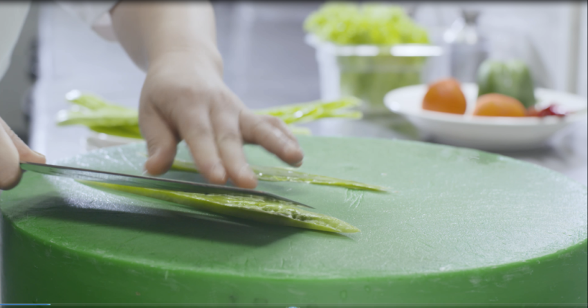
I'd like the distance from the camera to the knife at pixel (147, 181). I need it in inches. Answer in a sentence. Along the camera's viewing axis, the knife at pixel (147, 181) is 24.3 inches out.
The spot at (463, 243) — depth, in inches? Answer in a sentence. From the viewpoint of this photo, the spot at (463, 243) is 24.0 inches away.
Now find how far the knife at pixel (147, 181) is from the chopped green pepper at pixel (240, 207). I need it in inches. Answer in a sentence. From the chopped green pepper at pixel (240, 207) to the knife at pixel (147, 181) it is 2.9 inches.
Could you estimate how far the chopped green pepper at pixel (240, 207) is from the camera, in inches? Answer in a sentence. The range from the camera to the chopped green pepper at pixel (240, 207) is 24.2 inches.
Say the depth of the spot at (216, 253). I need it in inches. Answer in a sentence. The camera's distance to the spot at (216, 253) comes out to 23.2 inches.
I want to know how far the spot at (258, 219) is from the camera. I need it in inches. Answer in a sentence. Seen from the camera, the spot at (258, 219) lies at a depth of 24.4 inches.
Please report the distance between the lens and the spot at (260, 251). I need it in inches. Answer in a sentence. From the viewpoint of this photo, the spot at (260, 251) is 23.4 inches away.
